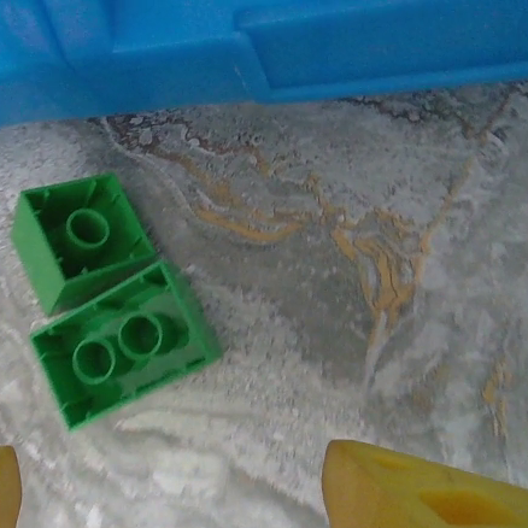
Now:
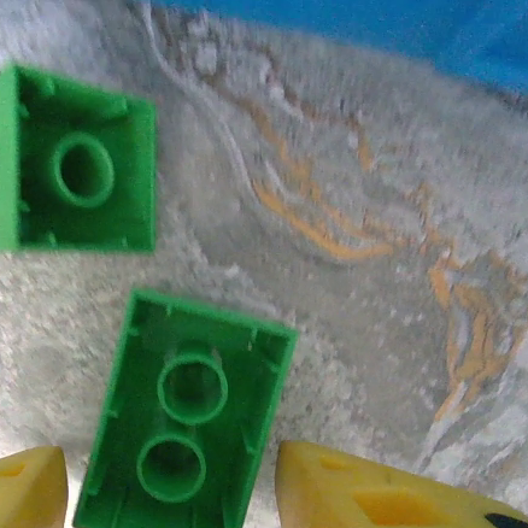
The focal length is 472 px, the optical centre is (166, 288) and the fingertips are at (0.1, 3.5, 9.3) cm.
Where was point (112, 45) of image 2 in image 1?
[87, 145]
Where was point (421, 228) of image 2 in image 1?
[317, 205]
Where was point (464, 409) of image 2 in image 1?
[390, 332]
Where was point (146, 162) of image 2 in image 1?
[126, 208]
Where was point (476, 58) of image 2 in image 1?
[272, 91]
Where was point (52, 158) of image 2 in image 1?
[66, 228]
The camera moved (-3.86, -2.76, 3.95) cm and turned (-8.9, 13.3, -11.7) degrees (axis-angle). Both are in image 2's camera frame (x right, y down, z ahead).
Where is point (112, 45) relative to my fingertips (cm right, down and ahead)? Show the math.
Same point in image 1: (87, 145)
Lens distortion: small
Without the rotation = (87, 145) rotated by (8.9, -13.3, 11.7) degrees = (3, 21)
Parallax in x = 3 - 112 = -109 px
Pixels from centre = 3 - 166 = -163 px
Depth = (focal length * move right - pixels from centre * move ahead) / parallax = (472 * (-3.86) - (-163) * 3.95) / (-109) = (-1821.92 - (-643.85)) / (-109) = -1178.07 / (-109) = 10.8 cm
Right of the camera = (x - centre x) * depth / focal length = (112 - 166) * 10.8 / 472 = -1.2 cm
Down from the camera = (y - centre y) * depth / focal length = (45 - 288) * 10.8 / 472 = -5.6 cm
From the fingertips = (right, down, depth) - fingertips = (-1.2, -5.6, 10.8) - (0.1, 3.5, 9.3) = (-1.3, -9.1, 1.5) cm
Is that point where the fingertips would close? no
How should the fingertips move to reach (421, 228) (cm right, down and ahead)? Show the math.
Same point in image 1: (317, 205)
Lens distortion: small
Without the rotation = (317, 205) rotated by (8.9, -13.3, 11.7) degrees = (227, 155)
Parallax in x = 227 - 421 = -194 px
Pixels from centre = 227 - 166 = 61 px
Depth = (focal length * move right - pixels from centre * move ahead) / parallax = (472 * (-3.86) - 61 * 3.95) / (-194) = (-1821.92 - 240.95) / (-194) = -2062.87 / (-194) = 10.6 cm
Right of the camera = (x - centre x) * depth / focal length = (421 - 166) * 10.6 / 472 = 5.7 cm
Down from the camera = (y - centre y) * depth / focal length = (228 - 288) * 10.6 / 472 = -1.3 cm
From the fingertips = (right, down, depth) - fingertips = (5.7, -1.3, 10.6) - (0.1, 3.5, 9.3) = (5.6, -4.8, 1.3) cm
Is that point where the fingertips would close? no
